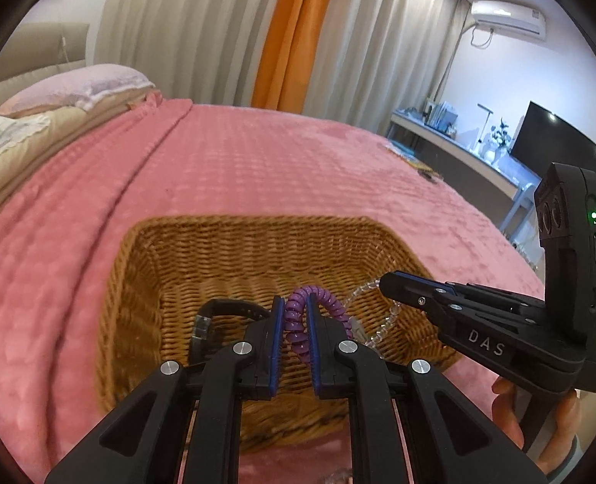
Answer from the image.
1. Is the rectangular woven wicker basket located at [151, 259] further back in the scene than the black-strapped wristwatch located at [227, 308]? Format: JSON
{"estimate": true}
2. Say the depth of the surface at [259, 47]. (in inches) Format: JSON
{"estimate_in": 49.5}
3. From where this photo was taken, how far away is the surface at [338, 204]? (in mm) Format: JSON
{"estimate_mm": 410}
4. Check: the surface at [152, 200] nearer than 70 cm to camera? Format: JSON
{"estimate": true}
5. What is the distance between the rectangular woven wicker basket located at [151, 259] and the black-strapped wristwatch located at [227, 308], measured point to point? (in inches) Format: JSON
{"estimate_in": 3.6}
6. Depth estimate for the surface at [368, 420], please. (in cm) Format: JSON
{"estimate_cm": 4.4}
